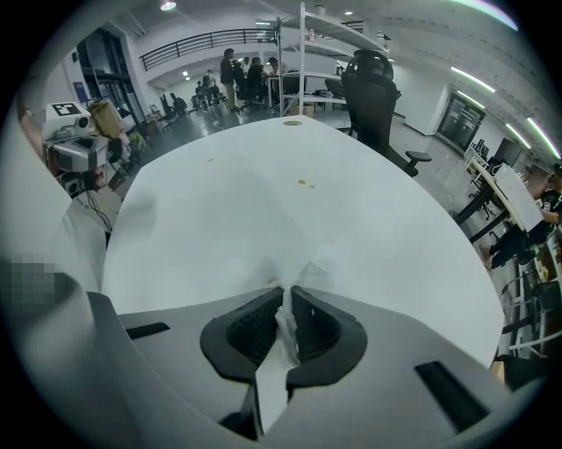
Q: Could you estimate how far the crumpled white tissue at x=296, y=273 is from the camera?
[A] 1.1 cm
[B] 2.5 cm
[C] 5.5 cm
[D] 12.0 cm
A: [D]
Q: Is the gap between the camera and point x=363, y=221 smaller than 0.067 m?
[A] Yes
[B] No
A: [B]
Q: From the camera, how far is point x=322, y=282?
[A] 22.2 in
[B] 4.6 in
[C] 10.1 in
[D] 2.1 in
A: [B]
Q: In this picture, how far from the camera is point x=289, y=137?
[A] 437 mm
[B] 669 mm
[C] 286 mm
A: [C]
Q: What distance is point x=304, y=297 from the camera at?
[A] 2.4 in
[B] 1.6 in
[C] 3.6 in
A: [C]
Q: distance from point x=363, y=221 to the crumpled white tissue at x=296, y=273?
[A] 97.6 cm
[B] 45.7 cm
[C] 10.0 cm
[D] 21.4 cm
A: [C]
